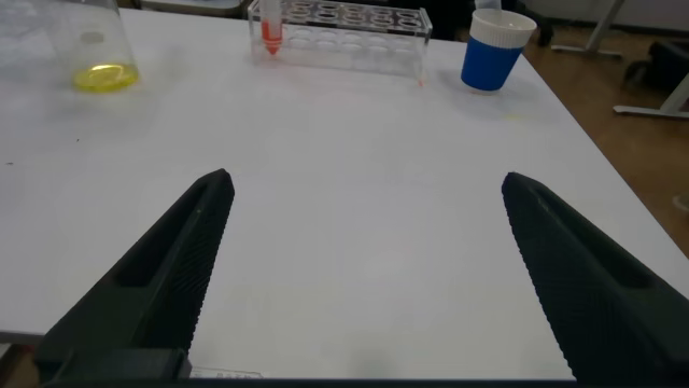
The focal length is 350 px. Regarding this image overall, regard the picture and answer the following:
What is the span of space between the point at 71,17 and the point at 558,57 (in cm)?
304.2

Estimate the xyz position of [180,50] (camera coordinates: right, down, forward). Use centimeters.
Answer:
(-23.9, -21.9, 51.4)

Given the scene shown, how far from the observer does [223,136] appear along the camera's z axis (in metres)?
0.372

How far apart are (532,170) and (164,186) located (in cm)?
36.8

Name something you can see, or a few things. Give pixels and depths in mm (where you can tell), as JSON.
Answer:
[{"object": "beaker", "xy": [92, 43]}, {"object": "rack", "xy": [345, 26], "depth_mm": 480}]

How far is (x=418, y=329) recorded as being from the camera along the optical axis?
0.771ft

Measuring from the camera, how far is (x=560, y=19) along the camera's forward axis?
313.4 centimetres

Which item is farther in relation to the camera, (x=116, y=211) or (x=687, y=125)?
(x=687, y=125)

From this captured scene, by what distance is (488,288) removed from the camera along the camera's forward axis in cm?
26.2

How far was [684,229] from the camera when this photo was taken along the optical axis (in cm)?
136.1

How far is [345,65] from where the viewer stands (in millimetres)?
505

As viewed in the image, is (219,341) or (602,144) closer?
(219,341)

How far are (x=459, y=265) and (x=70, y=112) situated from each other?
429 mm

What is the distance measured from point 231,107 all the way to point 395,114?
19.7 cm

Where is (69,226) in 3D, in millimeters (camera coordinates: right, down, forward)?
(-213, 23, 271)

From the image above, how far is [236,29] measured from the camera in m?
0.583

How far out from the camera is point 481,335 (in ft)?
0.772

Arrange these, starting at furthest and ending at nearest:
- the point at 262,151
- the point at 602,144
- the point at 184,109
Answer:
the point at 602,144
the point at 184,109
the point at 262,151
